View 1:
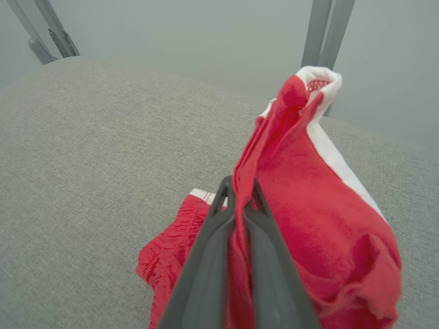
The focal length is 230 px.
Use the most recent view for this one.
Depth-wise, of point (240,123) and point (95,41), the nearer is point (240,123).
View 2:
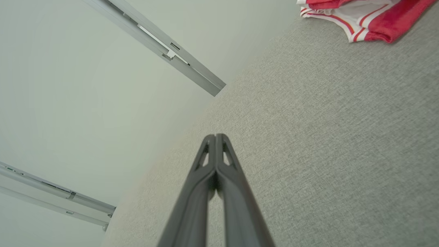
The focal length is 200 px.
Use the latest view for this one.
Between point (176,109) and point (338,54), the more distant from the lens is point (176,109).
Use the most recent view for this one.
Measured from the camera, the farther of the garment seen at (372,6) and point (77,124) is point (77,124).
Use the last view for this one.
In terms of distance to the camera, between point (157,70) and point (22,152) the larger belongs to point (22,152).
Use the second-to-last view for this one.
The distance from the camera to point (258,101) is 13.9 inches.
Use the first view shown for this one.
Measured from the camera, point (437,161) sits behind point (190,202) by 2.3 inches.
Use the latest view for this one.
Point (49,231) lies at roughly 42.5 inches from the camera.
